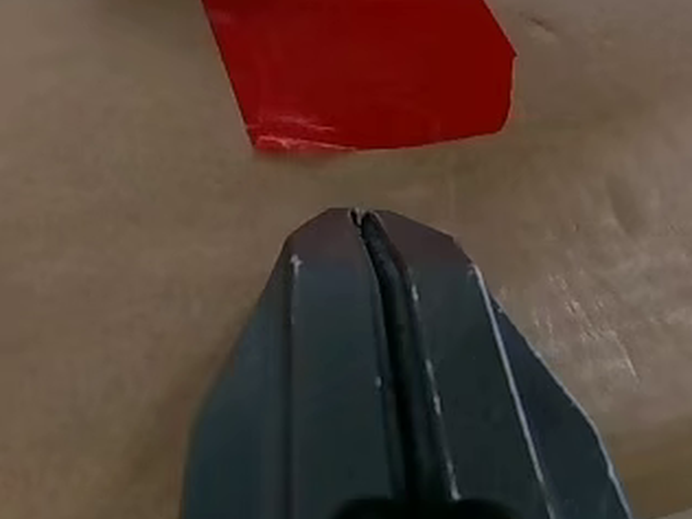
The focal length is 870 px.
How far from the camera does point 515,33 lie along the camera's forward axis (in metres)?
0.135

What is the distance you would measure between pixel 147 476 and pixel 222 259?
2.7 cm

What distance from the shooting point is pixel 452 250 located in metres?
0.080

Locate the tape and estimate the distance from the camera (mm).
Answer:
(353, 49), 126 mm

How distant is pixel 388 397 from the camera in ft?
0.206

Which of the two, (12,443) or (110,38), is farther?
(110,38)

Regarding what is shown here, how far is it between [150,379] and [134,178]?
2.9 cm

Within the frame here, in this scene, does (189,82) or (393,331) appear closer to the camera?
(393,331)

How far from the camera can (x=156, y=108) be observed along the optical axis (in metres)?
0.114

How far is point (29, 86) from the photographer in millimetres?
114

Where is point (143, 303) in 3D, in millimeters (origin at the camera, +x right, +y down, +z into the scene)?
(-23, 5, 97)

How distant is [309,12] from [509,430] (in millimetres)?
84

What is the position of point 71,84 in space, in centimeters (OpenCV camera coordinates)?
(-3.8, -2.4, 11.5)

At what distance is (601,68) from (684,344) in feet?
0.156

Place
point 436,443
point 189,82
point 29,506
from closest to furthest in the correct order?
1. point 436,443
2. point 29,506
3. point 189,82

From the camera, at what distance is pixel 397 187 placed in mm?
113

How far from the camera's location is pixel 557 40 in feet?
0.444

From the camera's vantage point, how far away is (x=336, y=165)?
0.112m
